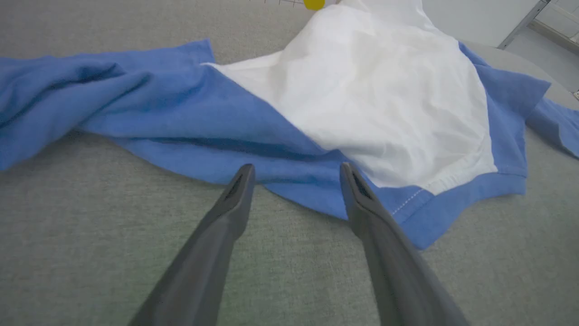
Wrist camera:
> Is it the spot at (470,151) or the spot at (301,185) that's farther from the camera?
spot at (470,151)
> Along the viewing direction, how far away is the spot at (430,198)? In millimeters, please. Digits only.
151
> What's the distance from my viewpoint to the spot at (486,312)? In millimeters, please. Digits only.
129
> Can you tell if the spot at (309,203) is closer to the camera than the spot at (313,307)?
no
